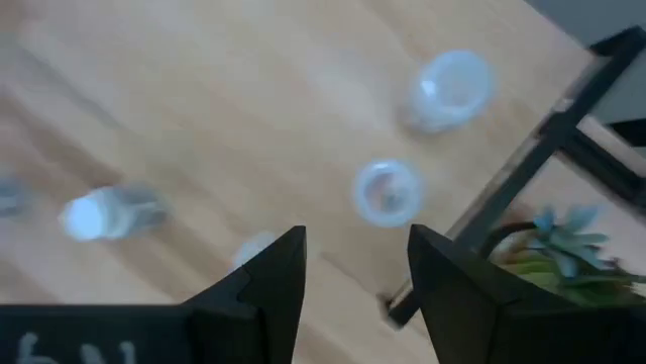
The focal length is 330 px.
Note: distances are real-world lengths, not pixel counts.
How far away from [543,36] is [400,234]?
147mm

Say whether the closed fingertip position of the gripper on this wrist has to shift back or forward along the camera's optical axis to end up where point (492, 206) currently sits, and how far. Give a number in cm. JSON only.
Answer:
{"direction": "forward", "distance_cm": 6.7}

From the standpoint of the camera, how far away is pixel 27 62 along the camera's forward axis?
377 mm

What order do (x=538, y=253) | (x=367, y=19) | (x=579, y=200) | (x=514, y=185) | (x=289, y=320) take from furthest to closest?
(x=579, y=200), (x=538, y=253), (x=367, y=19), (x=514, y=185), (x=289, y=320)

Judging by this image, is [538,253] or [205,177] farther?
[205,177]

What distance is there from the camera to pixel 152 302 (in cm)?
38.8

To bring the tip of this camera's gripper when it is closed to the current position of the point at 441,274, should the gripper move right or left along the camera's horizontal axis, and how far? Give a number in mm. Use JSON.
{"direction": "right", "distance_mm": 18}

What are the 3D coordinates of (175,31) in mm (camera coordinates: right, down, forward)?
(-168, -168, 362)

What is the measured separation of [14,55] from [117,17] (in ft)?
0.43

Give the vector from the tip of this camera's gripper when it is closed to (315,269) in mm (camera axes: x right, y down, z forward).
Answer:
(-22, 78, 262)

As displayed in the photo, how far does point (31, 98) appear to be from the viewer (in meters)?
0.38

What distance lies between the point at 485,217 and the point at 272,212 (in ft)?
0.80

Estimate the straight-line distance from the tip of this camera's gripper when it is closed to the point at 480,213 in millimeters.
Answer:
100

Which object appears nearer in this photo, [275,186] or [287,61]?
[287,61]

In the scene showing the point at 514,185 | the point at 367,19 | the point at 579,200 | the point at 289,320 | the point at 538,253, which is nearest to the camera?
the point at 289,320

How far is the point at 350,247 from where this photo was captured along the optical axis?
0.21 m

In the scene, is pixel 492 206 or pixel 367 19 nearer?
pixel 492 206

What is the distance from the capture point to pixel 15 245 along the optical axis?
395 millimetres

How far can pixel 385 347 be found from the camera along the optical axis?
371 mm

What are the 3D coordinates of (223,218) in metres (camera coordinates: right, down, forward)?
(-0.117, 0.040, 0.374)

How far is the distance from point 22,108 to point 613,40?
0.55m

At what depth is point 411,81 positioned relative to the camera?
0.20 meters

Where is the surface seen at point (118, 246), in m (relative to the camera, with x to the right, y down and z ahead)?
(-0.246, 0.074, 0.386)

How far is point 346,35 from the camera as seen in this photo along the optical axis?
0.20 metres

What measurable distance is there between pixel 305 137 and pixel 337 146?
0.02 meters

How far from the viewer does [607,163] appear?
327 mm

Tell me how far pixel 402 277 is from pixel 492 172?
8.7 cm
